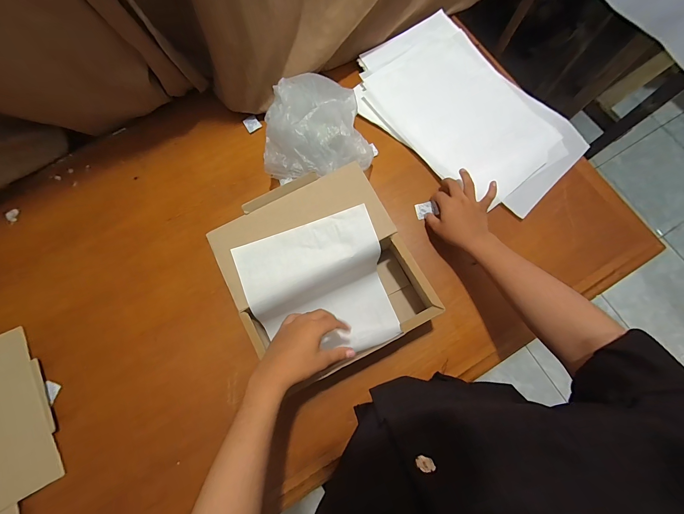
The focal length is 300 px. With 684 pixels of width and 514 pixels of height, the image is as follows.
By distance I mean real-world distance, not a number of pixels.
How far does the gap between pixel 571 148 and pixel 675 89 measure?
0.708 metres

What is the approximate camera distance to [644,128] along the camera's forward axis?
133.1 centimetres

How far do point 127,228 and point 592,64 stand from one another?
5.054 feet

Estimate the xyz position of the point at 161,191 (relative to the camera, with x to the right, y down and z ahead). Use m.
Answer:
(-0.357, -0.130, 0.596)

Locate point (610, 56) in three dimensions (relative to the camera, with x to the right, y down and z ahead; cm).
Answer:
(89.8, -66.9, 100.8)

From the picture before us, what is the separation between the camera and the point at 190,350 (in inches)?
20.67

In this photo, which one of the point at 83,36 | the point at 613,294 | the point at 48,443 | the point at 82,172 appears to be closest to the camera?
the point at 83,36

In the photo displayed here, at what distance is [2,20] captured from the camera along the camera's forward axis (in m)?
0.366

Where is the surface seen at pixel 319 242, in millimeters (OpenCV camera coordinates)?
(-34, -22, 461)

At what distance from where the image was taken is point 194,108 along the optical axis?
2.045 ft

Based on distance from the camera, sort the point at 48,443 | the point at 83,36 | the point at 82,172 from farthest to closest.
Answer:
the point at 82,172
the point at 48,443
the point at 83,36

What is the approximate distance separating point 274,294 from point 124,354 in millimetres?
305

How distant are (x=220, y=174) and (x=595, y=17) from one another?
130.5cm

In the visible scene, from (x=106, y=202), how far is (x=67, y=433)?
0.409 metres

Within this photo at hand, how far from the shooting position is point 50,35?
0.396 metres

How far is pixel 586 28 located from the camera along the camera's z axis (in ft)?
3.410

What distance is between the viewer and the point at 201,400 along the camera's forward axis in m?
0.509

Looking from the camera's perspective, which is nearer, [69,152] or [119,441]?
[119,441]

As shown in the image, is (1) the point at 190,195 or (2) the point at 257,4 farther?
(1) the point at 190,195

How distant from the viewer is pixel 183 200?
59.4 centimetres

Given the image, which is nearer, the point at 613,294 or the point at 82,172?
the point at 82,172

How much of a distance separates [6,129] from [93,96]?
0.213 meters

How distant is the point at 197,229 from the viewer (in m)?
0.580
